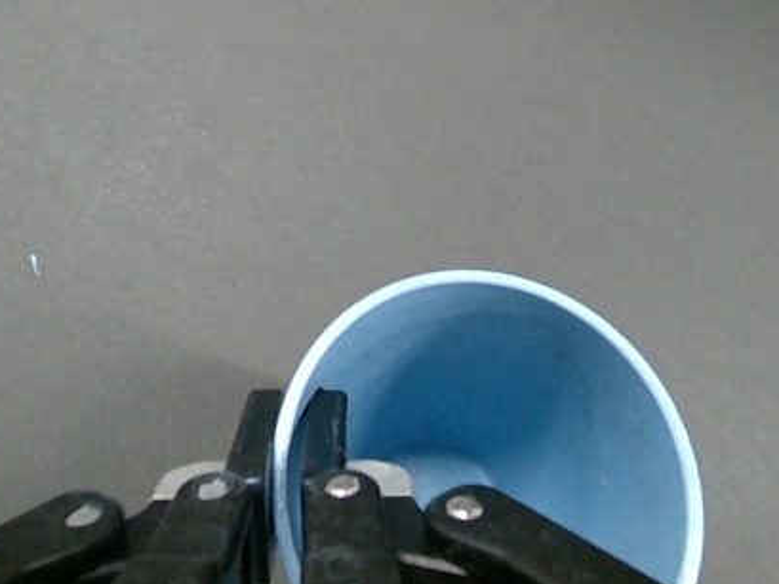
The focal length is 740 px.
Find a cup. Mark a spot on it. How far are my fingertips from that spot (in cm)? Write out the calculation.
Where the fingertips would meet: pixel (298, 467), depth: about 16.4 cm
Cup: pixel (480, 379), depth: about 19.1 cm
Forward = object depth - fingertip depth = 19.1 - 16.4 = 2.7 cm
Right of the fingertips: about 4.6 cm
Down from the fingertips: about -1.3 cm
Straight-line distance = sqrt(forward^2 + right^2 + down^2) = sqrt(2.7^2 + 4.6^2 + (-1.3)^2) = 5.5 cm
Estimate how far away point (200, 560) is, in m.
0.096
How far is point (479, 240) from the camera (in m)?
0.288
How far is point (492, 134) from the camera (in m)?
0.304
